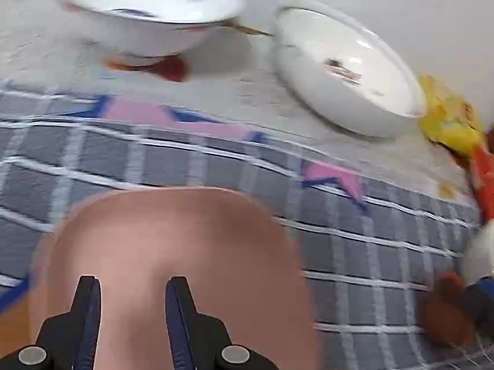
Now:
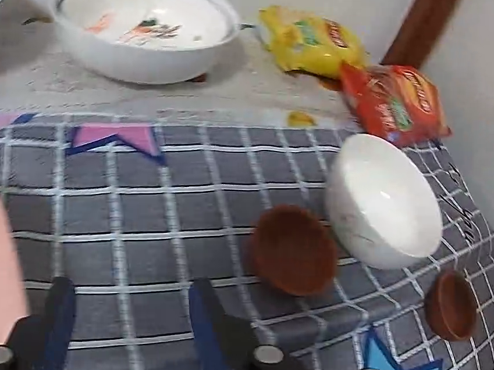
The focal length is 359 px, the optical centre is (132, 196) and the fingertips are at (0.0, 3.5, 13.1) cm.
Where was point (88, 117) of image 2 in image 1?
[310, 151]
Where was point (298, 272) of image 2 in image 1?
[454, 329]
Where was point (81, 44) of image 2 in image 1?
[307, 74]
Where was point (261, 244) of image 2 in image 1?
[436, 302]
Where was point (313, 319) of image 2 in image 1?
[453, 367]
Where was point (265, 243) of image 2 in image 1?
[439, 302]
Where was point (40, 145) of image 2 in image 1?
[277, 171]
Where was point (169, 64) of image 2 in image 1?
[372, 118]
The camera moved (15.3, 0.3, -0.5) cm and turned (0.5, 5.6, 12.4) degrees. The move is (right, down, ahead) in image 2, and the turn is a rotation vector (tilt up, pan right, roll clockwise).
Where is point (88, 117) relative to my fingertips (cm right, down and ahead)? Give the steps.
Same point in image 1: (310, 151)
Lens distortion: too large to triangulate
Estimated depth: about 29.9 cm
Right of the camera: about -3.7 cm
Down from the camera: about -6.8 cm
Offset = (right, down, depth) - fingertips = (-3.7, -6.8, 29.9) - (0.0, 3.5, 13.1) = (-3.7, -10.3, 16.8) cm
Would the fingertips close on that exact spot? no
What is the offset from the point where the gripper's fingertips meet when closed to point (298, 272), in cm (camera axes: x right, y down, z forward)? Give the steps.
Same point in image 1: (454, 329)
Lens distortion: too large to triangulate
Estimated depth: about 23.6 cm
Right of the camera: about 12.0 cm
Down from the camera: about 5.5 cm
Offset = (right, down, depth) - fingertips = (12.0, 5.5, 23.6) - (0.0, 3.5, 13.1) = (12.0, 2.0, 10.5) cm
Would the fingertips close on that exact spot? no
